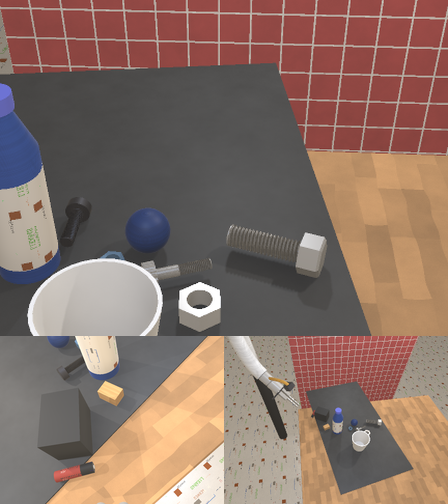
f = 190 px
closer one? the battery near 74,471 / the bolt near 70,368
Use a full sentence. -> Between the bolt near 70,368 and the battery near 74,471, the nearer to the camera turns out to be the battery.
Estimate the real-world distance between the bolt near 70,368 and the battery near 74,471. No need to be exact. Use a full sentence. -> The real-world distance between the bolt near 70,368 and the battery near 74,471 is approximately 169mm.
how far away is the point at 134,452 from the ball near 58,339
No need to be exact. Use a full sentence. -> Measured in 3D, the distance from the ball near 58,339 to the point at 134,452 is 231mm.
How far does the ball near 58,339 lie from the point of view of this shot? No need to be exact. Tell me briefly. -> The depth at the ball near 58,339 is 324mm.
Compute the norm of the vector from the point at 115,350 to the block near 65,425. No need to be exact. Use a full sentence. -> A straight line from the point at 115,350 to the block near 65,425 would be 137mm long.
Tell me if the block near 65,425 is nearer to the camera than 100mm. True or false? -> False
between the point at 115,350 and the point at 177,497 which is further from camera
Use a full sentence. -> Comparing the point at 177,497 and the point at 115,350, the more distant object is the point at 177,497.
